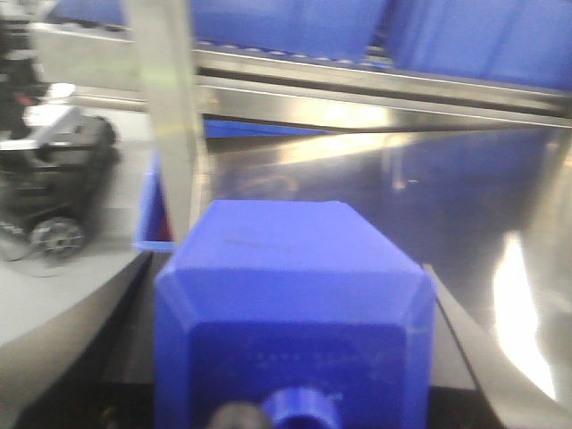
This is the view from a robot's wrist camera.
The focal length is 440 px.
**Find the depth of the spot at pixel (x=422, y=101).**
Looking through the camera, the spot at pixel (x=422, y=101) is about 64.5 centimeters away.

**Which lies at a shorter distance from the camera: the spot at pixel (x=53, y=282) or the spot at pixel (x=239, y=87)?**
Checking the spot at pixel (x=53, y=282) against the spot at pixel (x=239, y=87), the one with less depth is the spot at pixel (x=239, y=87).

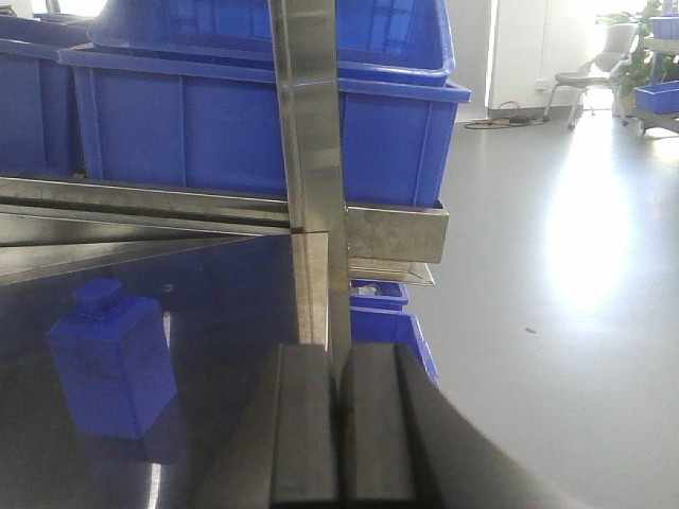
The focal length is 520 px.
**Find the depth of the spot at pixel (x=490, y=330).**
Looking through the camera, the spot at pixel (x=490, y=330) is about 181.6 centimeters away.

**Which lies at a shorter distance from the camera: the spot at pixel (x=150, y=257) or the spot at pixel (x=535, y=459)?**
Checking the spot at pixel (x=150, y=257) against the spot at pixel (x=535, y=459), the one with less depth is the spot at pixel (x=150, y=257).

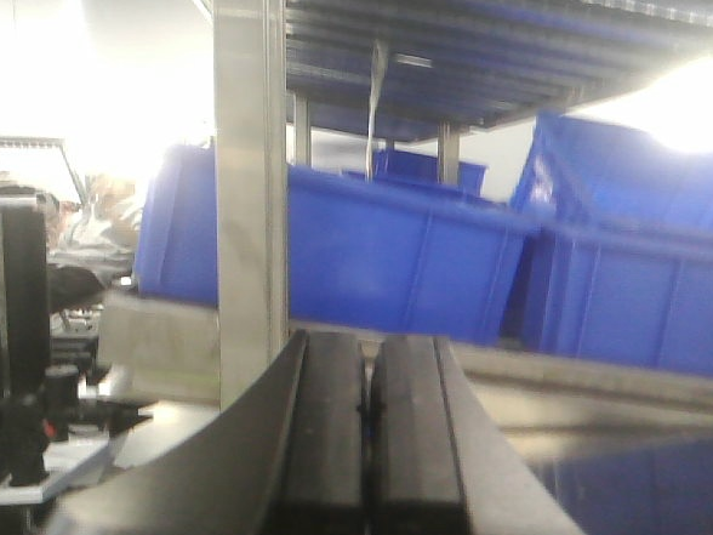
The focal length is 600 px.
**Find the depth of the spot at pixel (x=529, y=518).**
Looking through the camera, the spot at pixel (x=529, y=518) is about 6.6 centimeters away.

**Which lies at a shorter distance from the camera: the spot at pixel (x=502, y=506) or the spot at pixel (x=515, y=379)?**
Checking the spot at pixel (x=502, y=506) against the spot at pixel (x=515, y=379), the one with less depth is the spot at pixel (x=502, y=506).

